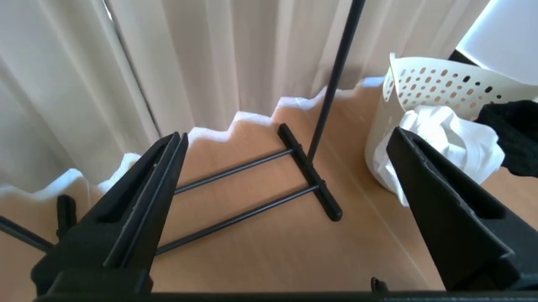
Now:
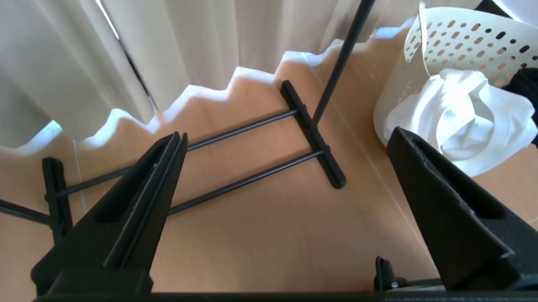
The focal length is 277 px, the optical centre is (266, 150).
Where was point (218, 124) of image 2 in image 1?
[221, 163]
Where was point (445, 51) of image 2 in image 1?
[421, 94]
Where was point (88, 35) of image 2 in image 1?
[111, 85]
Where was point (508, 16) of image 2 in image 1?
[474, 64]
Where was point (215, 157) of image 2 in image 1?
[217, 193]
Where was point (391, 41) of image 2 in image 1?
[376, 89]
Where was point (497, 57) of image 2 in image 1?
[467, 97]
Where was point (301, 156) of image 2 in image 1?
[298, 191]
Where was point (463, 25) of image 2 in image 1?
[433, 71]
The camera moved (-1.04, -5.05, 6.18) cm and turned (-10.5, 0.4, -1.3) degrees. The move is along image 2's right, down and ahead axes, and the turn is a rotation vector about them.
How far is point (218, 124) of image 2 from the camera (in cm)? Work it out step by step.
Match in image 1: (221, 163)
Lens distortion: small
With the camera's turn undone = (221, 163) rotated by (10.5, -0.4, 1.3) degrees = (219, 111)
Disparity in y = 111 - 124 = -13 px
Pixels from centre = 111 - 150 = -39 px
Depth = (focal length · move down - pixels from centre · move ahead) / disparity = (277 · (-5.05) - (-39) · 6.18) / (-13) = (-1398.85 - (-241.02)) / (-13) = -1157.83 / (-13) = 89.1 cm
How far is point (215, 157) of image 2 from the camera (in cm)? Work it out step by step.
Match in image 1: (217, 193)
Lens distortion: small
With the camera's turn undone = (217, 193) rotated by (10.5, -0.4, 1.3) degrees = (215, 141)
Disparity in y = 141 - 157 = -16 px
Pixels from centre = 141 - 150 = -9 px
Depth = (focal length · move down - pixels from centre · move ahead) / disparity = (277 · (-5.05) - (-9) · 6.18) / (-16) = (-1398.85 - (-55.62)) / (-16) = -1343.23 / (-16) = 84.0 cm
